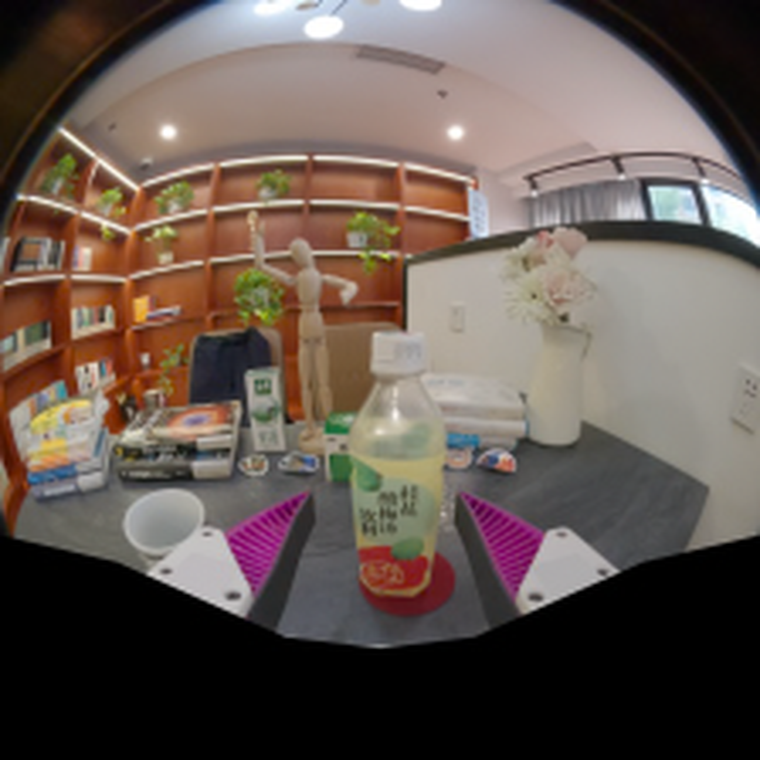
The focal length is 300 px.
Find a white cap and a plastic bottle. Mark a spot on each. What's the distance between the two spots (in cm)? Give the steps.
White cap: at (398, 351), depth: about 15.7 cm
Plastic bottle: at (398, 442), depth: about 15.3 cm
Difference across the image: about 4.8 cm
Depth difference = 15.7 - 15.3 = 0.4 cm
Total distance = sqrt(difference across the image^2 + depth difference^2) = sqrt(4.8^2 + 0.4^2) = 4.8 cm
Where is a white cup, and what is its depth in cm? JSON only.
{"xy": [157, 524], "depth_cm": 17.1}
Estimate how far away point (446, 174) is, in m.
2.18
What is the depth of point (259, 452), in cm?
44.1
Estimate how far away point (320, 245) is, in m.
2.22
